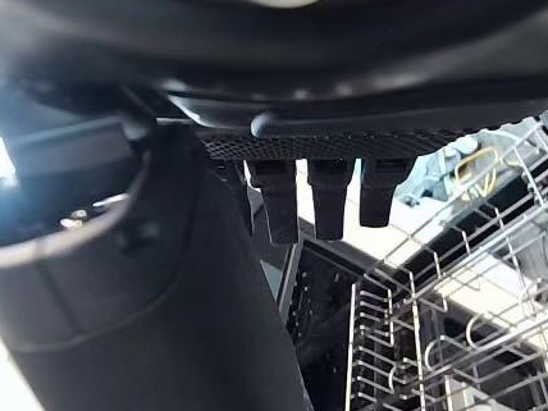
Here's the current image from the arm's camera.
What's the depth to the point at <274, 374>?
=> 78 mm
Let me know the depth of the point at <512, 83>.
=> 54 mm
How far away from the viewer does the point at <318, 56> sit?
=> 51 mm
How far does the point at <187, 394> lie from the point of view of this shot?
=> 64 mm
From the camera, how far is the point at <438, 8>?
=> 45 mm
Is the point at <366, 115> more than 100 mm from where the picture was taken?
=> No
